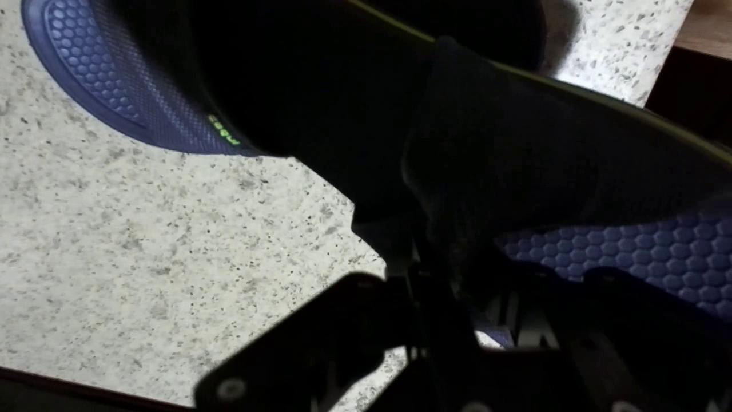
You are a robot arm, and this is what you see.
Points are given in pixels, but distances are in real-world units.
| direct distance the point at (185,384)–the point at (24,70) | 0.299 m |
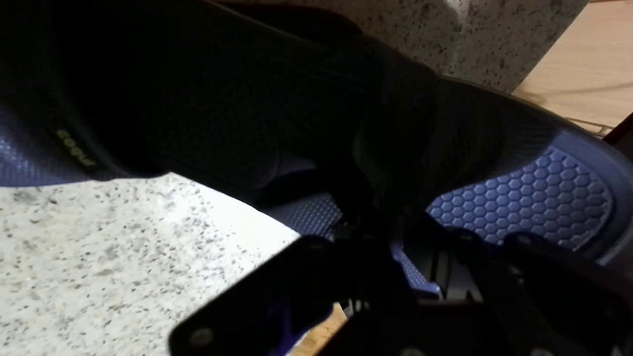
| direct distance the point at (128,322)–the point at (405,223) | 0.229 m |
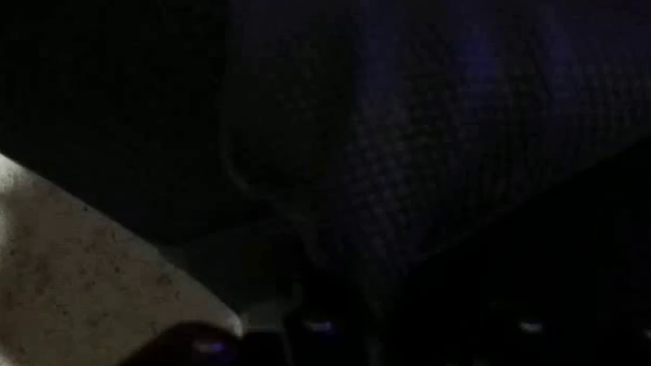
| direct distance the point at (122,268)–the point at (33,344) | 0.061 m |
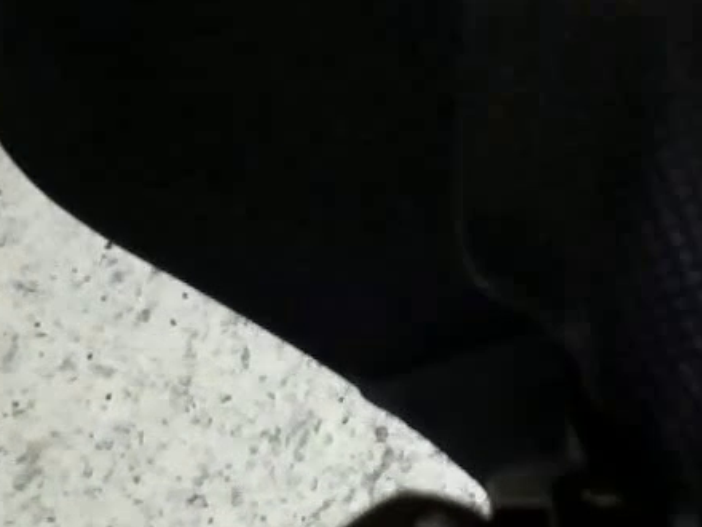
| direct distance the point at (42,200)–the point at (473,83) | 0.263 m |
